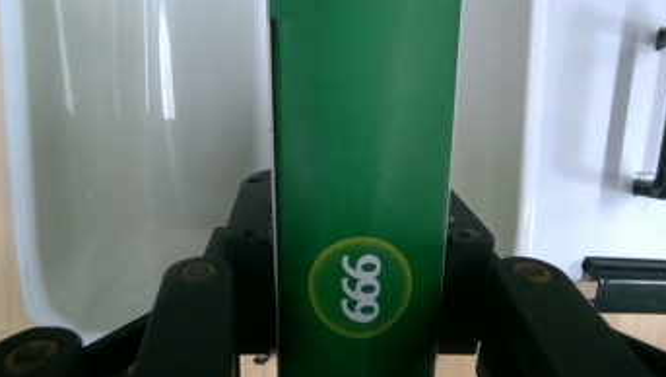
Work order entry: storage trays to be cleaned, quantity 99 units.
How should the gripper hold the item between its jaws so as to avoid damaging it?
Gently, without crushing it
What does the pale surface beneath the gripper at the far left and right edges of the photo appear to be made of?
Light-coloured wood or wood-effect laminate
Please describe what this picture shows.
A black gripper holds a green carton marked with the digits 999 above white containers on a light wood-toned surface.
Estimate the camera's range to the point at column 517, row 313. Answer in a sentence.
The camera is separated from the point at column 517, row 313 by 66 mm.
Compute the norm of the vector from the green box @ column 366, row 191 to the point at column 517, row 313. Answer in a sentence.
The vector from the green box @ column 366, row 191 to the point at column 517, row 313 has a length of 30 mm.
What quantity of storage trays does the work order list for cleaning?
99 units
